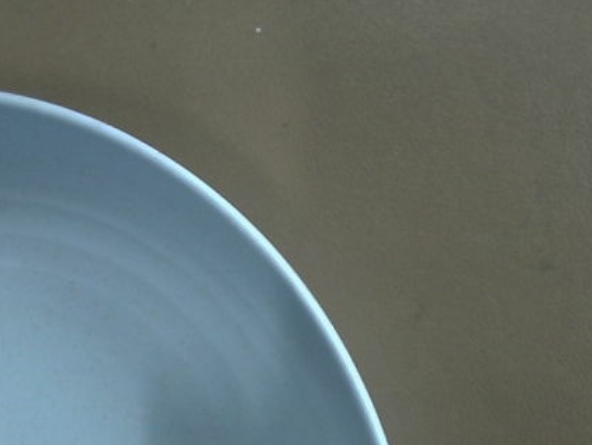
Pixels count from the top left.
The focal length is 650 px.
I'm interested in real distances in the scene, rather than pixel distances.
Point (502, 82) and point (273, 33) sit about 59mm from each other.
The z-distance from the camera to point (82, 347) is 165mm.
The distance between the lens and point (76, 233) is 162mm.
In camera coordinates, point (222, 155) has a depth of 168mm.
The z-distance from the camera to point (502, 82) is 156mm.
Between point (273, 33) and point (262, 287), the more distant from the lens is point (273, 33).
